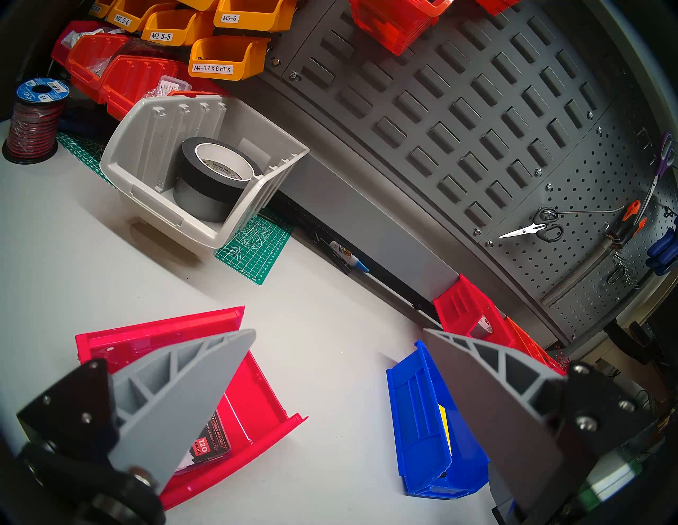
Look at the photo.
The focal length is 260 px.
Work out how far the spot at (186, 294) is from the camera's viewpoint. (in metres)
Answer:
Roughly 0.274 m.
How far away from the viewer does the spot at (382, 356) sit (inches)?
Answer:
16.7 in.
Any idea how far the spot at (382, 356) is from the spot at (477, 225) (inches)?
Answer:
Roughly 11.7 in in a straight line.
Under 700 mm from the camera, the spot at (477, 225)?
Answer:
Yes
